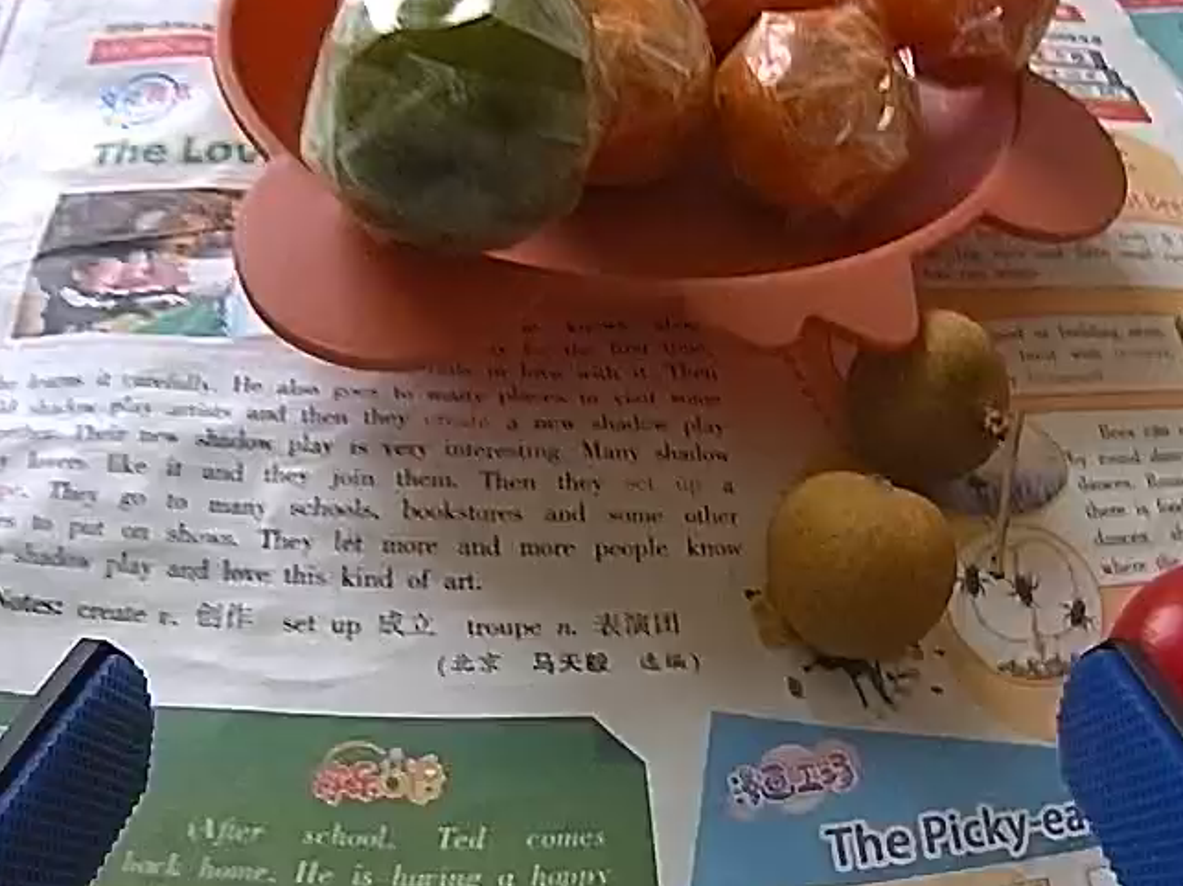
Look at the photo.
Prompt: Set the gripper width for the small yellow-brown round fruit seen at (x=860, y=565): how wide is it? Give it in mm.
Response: 26

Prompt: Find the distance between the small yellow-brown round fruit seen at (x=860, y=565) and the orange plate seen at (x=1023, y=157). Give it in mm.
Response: 91

